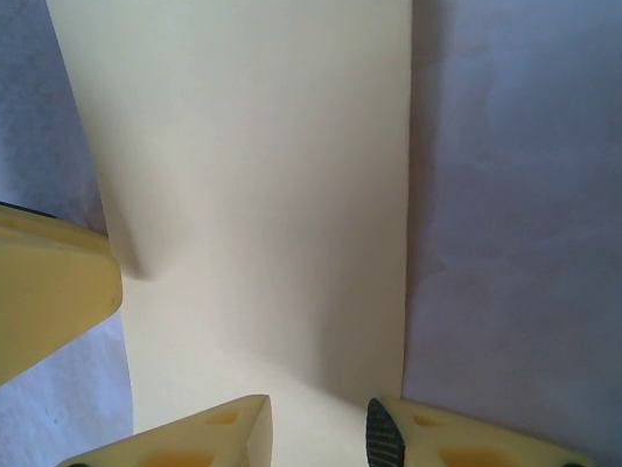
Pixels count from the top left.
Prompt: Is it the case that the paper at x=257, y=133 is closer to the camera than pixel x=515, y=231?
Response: no

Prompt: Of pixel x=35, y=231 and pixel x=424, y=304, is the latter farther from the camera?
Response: no

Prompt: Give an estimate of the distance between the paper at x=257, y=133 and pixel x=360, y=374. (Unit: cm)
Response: 5.4 cm

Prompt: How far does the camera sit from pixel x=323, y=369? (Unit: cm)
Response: 9.8 cm

